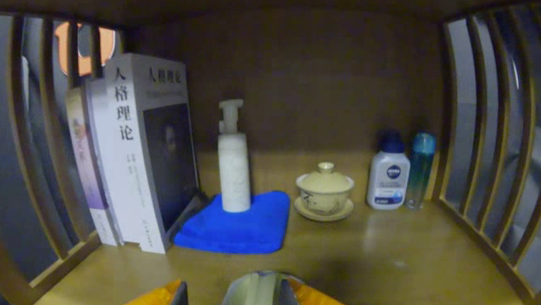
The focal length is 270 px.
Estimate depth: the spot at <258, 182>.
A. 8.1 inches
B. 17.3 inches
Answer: B
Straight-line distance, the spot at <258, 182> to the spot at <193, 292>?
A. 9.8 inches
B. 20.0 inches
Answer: A
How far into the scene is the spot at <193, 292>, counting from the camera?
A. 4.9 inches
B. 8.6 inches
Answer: B
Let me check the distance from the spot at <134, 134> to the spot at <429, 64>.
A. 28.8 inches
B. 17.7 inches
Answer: B
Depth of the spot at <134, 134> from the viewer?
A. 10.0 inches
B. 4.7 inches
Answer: A
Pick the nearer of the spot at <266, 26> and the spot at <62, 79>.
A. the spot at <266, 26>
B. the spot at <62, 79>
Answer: A
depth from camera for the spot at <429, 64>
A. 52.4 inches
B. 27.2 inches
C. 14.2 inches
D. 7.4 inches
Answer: C
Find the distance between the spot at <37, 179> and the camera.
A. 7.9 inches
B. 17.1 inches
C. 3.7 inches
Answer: A
